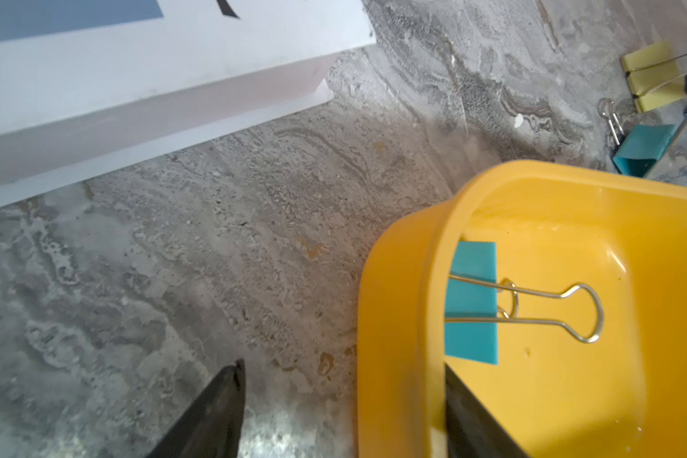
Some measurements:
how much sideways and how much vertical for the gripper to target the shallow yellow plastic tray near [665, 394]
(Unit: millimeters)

right by 209, down by 102

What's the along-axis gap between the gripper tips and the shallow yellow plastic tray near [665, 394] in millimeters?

56

